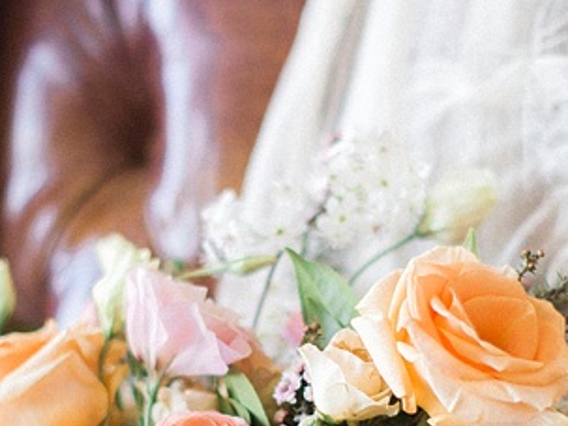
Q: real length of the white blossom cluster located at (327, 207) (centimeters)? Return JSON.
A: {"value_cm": 9.9}
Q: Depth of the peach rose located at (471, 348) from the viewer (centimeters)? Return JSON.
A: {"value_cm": 75.7}
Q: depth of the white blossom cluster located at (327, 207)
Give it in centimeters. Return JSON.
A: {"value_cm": 90.4}
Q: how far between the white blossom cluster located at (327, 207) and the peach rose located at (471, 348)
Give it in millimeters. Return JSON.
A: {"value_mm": 167}
